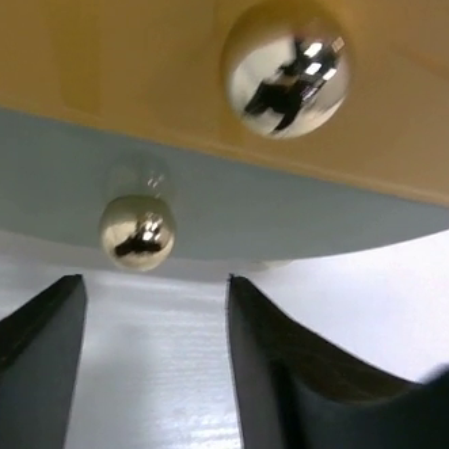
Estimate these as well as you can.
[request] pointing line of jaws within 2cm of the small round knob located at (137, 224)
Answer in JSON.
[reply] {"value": true}
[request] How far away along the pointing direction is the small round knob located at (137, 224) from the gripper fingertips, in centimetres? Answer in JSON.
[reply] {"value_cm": 1.7}
